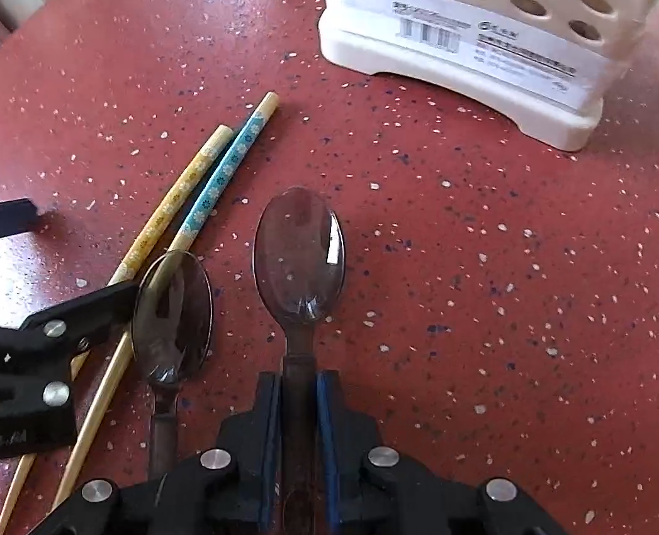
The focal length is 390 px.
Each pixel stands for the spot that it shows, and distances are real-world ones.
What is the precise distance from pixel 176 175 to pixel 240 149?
0.111 feet

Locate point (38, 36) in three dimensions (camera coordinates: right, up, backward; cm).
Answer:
(-29.8, 25.3, -26.7)

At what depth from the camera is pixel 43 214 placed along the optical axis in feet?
0.561

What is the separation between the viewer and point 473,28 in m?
0.136

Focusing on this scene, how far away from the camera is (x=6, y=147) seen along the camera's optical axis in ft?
0.656

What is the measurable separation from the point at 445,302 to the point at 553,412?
62 mm

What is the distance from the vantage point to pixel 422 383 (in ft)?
0.431

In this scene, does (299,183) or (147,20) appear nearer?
(299,183)

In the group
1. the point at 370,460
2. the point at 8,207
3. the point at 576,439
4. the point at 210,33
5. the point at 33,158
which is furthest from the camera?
the point at 210,33

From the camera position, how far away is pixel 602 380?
4.95 inches

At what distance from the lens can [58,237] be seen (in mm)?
164

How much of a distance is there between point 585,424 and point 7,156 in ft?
1.196

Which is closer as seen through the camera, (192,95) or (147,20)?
(192,95)

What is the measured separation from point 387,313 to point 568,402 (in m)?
0.083

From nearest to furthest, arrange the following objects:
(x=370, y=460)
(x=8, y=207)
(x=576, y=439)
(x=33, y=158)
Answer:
1. (x=370, y=460)
2. (x=576, y=439)
3. (x=8, y=207)
4. (x=33, y=158)

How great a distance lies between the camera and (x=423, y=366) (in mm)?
134

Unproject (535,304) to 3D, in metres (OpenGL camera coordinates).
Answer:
(0.083, -0.014, -0.139)

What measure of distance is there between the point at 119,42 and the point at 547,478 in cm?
36.8

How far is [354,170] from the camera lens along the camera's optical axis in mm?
166

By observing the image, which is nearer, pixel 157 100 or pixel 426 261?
pixel 426 261

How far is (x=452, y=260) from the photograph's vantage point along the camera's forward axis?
148mm

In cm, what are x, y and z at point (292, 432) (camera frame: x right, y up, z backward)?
(-1.0, -4.9, -10.7)

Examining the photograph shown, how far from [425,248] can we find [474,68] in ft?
0.299
